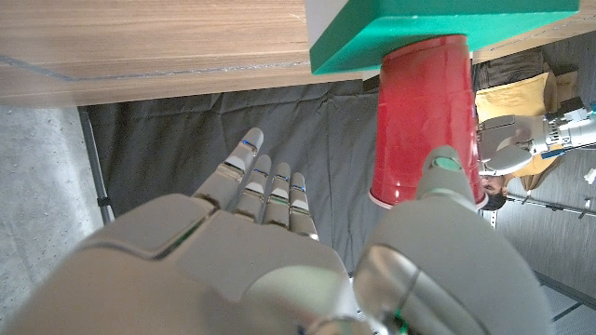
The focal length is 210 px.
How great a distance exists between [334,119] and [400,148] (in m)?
0.678

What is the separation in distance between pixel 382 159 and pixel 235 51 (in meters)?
0.301

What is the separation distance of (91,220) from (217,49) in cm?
68.7

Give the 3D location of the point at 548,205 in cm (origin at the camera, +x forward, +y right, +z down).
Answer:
(162.8, 193.6, 22.1)

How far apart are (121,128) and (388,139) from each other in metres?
0.745

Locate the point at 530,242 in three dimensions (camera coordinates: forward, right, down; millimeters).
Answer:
(1781, 1966, 538)

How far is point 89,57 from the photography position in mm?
289

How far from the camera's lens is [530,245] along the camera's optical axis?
70.28 inches

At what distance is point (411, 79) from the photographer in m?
0.158

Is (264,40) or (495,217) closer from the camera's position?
(264,40)

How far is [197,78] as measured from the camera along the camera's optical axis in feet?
1.522

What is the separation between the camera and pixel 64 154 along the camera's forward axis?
592 millimetres

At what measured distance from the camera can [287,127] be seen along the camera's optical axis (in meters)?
0.764

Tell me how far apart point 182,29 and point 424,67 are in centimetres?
27.2

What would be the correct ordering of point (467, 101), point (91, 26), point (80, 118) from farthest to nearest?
point (80, 118) → point (91, 26) → point (467, 101)

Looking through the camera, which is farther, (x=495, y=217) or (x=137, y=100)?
(x=495, y=217)

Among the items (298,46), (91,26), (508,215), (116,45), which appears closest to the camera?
(91,26)

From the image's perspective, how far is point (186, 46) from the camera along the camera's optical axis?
0.978ft

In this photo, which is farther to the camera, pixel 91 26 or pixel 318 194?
pixel 318 194

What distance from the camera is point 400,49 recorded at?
0.521 ft

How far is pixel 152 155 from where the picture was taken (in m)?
0.643

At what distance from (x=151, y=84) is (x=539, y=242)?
2.730 metres

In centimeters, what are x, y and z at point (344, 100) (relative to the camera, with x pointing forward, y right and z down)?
(81.8, 16.7, -27.0)
